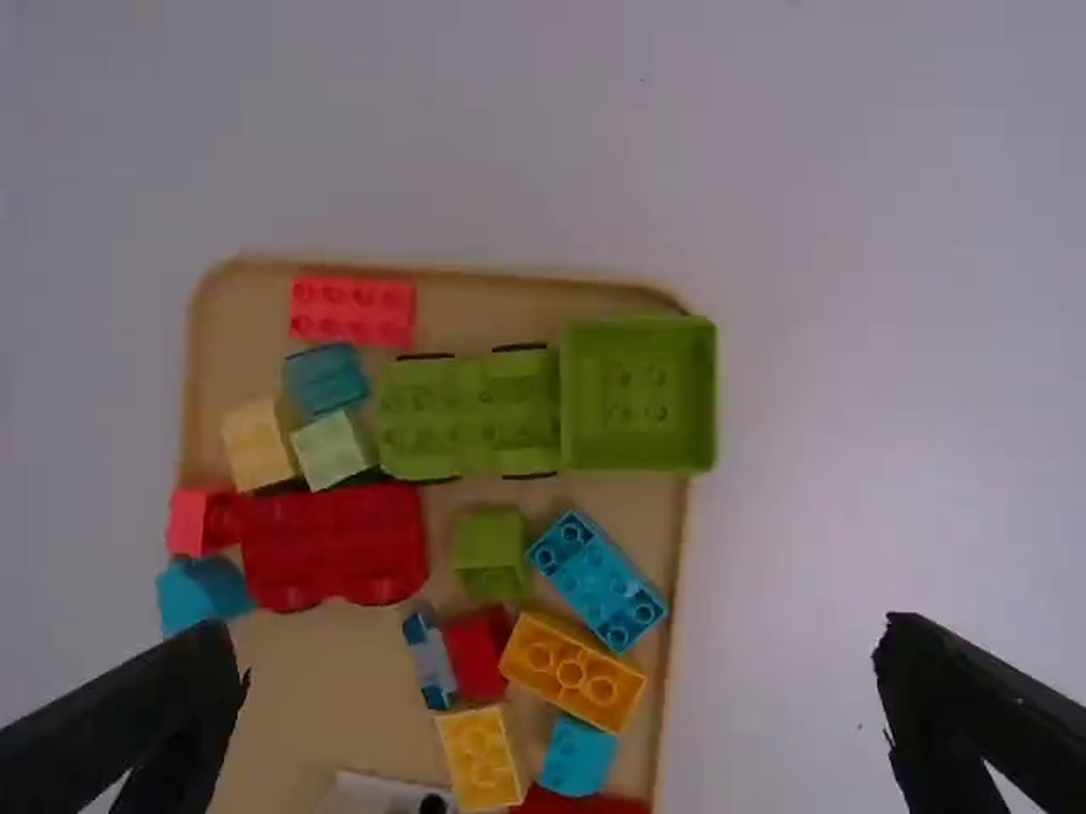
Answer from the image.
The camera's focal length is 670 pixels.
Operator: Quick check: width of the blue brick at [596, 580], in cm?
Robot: I'd say 3.5 cm.
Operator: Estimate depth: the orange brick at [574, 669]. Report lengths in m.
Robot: Approximately 0.304 m.
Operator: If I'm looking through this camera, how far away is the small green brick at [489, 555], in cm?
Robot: Looks like 30.3 cm.
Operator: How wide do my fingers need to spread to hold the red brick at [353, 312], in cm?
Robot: Around 3.3 cm across.
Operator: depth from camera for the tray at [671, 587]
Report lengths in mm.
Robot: It's 318 mm away.
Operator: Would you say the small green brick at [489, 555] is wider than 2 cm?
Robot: Yes.
